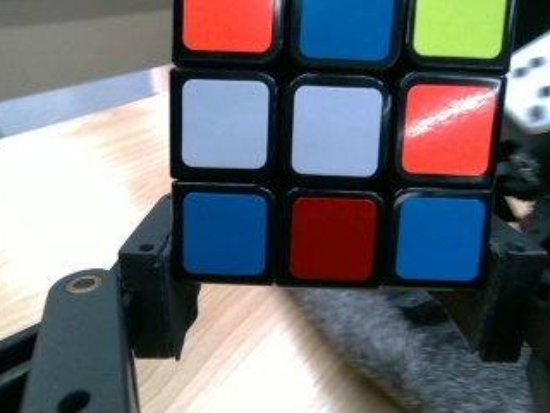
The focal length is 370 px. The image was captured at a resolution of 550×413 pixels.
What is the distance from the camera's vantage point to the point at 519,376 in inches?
7.24

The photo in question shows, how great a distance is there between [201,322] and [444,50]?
0.623 feet

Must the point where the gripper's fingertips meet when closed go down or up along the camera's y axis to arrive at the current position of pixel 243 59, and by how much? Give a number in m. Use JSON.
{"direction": "up", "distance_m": 0.035}

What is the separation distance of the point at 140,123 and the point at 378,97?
16.18 inches

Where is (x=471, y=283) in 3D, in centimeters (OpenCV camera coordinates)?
(4.1, 1.6, 7.7)

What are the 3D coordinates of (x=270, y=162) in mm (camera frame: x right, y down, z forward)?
(-1, -9, 73)

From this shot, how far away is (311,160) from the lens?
73mm

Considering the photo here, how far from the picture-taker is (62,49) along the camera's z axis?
1358 millimetres

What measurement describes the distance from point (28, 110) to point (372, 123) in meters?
1.68

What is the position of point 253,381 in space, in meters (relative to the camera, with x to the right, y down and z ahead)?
(-0.011, 0.088, 0.188)

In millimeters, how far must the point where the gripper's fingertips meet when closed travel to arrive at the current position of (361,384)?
117

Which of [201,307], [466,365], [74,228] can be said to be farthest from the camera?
[74,228]

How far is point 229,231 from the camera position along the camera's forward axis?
0.250 ft

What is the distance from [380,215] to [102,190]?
0.30m

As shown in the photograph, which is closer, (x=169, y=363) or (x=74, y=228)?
(x=169, y=363)

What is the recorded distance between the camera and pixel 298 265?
7.8cm

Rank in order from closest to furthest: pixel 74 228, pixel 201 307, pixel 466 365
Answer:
pixel 466 365 < pixel 201 307 < pixel 74 228

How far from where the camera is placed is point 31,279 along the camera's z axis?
0.777 ft

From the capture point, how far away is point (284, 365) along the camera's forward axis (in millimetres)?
195

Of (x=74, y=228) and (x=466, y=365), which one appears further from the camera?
(x=74, y=228)

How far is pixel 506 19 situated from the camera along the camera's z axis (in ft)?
0.22

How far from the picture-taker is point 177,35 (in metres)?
0.07

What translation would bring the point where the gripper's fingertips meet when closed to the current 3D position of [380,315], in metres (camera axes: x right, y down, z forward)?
(0.047, 0.050, 0.083)

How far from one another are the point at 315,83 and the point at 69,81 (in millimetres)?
1637

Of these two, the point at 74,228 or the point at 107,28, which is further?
the point at 107,28

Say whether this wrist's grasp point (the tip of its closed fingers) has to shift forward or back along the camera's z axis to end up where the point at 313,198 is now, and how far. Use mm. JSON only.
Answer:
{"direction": "back", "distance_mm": 39}

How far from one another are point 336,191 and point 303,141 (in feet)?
0.04
